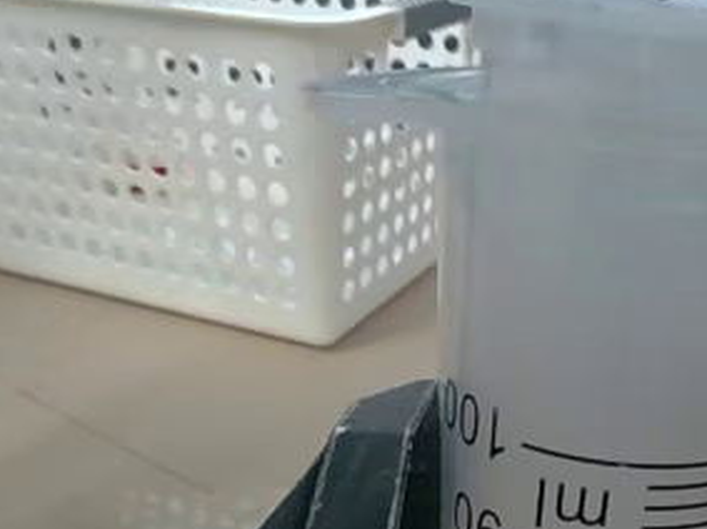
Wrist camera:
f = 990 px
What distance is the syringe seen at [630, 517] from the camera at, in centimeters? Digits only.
7.9

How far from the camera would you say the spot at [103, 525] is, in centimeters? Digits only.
29.9

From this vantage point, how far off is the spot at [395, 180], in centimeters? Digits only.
40.1

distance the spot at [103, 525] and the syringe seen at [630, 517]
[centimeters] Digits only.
24.7

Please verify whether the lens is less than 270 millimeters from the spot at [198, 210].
No.

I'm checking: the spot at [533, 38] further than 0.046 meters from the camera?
Yes.

